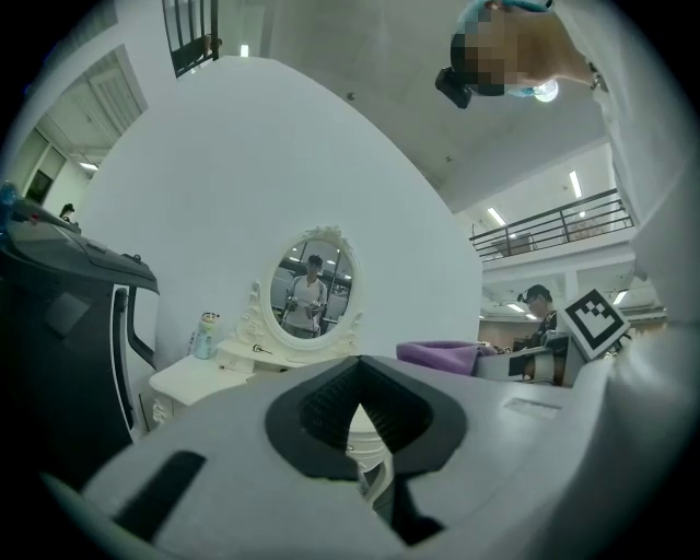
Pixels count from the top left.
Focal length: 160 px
1. Find the distance between point column 407, row 187 and the camera. In metres, please.
1.33 m
2. What depth would a depth sensor at the camera report for point column 479, row 251? In metres, please.
3.54 m
3. Is point column 422, row 209 more in the foreground than point column 261, row 359?
Nope
